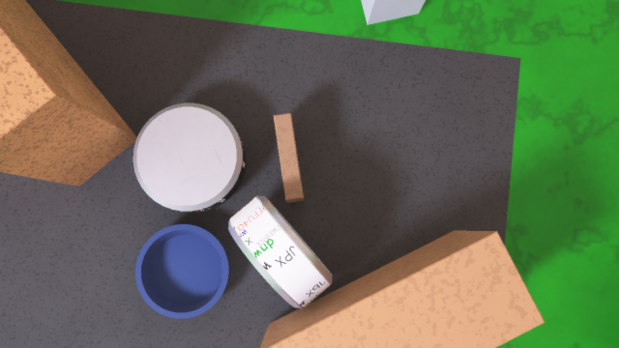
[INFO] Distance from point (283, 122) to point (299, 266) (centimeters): 11.3
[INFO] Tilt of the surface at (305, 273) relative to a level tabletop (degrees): 31
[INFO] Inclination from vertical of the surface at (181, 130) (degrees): 90
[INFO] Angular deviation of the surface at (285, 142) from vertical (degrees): 90
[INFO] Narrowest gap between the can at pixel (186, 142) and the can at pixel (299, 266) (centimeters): 1.9
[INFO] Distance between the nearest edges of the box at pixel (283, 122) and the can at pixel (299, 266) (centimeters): 1.0
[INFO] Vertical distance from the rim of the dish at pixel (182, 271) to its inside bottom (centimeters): 1.8
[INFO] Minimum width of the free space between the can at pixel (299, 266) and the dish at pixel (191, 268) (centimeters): 1.6
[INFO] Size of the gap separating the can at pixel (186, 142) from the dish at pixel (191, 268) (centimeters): 1.0
